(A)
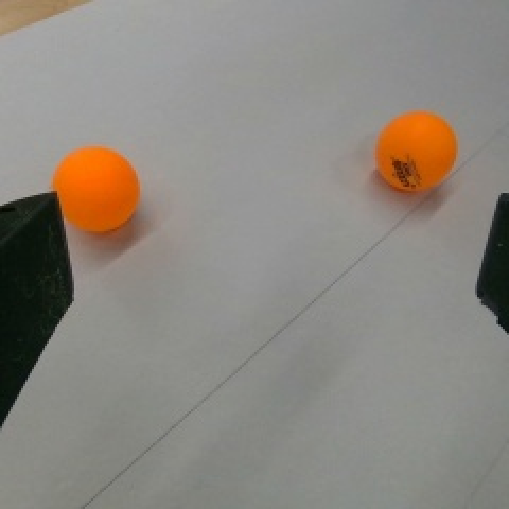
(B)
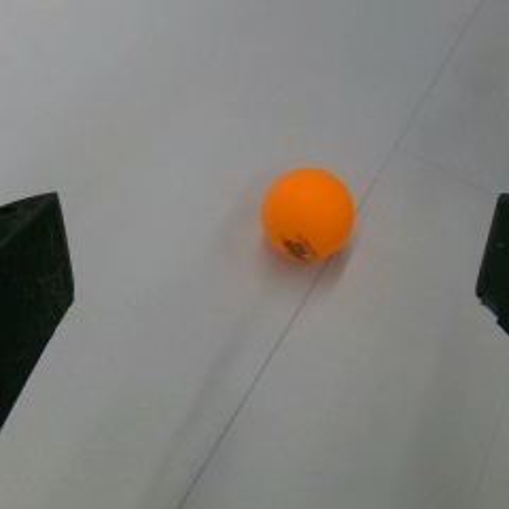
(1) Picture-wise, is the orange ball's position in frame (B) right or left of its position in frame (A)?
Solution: left
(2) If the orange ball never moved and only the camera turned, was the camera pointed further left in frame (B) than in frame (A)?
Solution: no
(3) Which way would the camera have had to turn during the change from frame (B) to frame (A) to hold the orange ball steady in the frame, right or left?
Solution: right
